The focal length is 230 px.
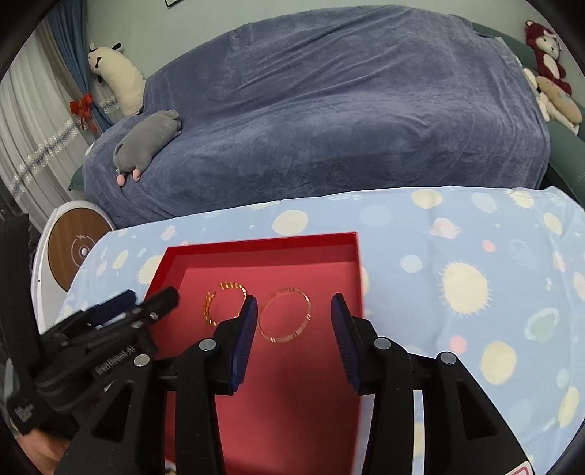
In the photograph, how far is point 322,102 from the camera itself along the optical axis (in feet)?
2.404

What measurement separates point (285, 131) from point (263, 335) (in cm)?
64.5

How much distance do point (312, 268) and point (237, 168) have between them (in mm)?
594

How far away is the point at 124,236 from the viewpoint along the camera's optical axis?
44.0 centimetres

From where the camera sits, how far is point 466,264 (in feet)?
0.659

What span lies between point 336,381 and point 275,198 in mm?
691

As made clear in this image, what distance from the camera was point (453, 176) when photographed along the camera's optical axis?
607mm

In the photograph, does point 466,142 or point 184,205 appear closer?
point 466,142

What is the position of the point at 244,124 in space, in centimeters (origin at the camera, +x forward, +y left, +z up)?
(80.4, 20.0, 49.0)

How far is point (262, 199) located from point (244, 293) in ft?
1.943

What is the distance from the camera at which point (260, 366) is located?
0.196 m

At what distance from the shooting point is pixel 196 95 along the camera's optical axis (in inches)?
38.54

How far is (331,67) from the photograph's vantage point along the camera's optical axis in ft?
2.456

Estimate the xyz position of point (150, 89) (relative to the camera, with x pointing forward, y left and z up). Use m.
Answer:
(1.011, 0.953, 1.044)

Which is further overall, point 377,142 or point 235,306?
point 377,142

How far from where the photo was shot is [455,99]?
561mm

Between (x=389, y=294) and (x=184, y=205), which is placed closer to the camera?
(x=389, y=294)
